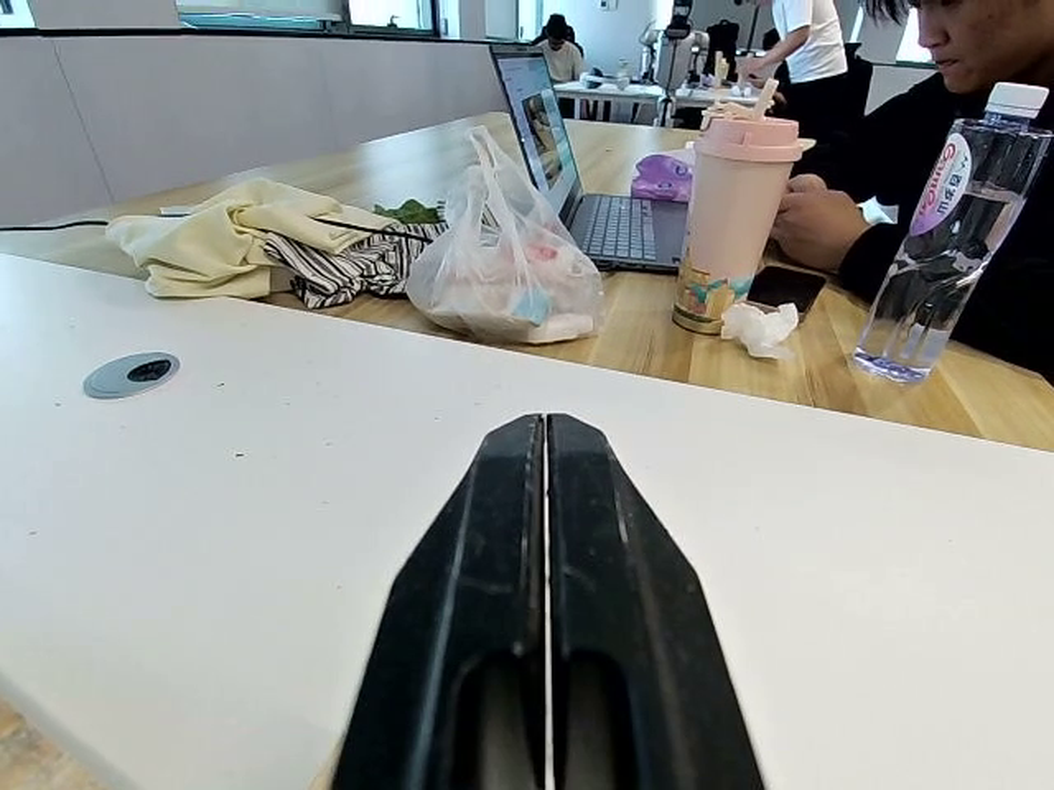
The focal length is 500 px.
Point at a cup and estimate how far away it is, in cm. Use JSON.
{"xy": [733, 206], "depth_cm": 43.1}
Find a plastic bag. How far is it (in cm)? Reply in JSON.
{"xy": [504, 262], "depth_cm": 45.6}
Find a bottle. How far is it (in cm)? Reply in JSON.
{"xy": [949, 231], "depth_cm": 37.1}
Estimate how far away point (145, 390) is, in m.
0.364
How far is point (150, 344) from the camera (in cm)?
41.6
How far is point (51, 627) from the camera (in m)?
0.217
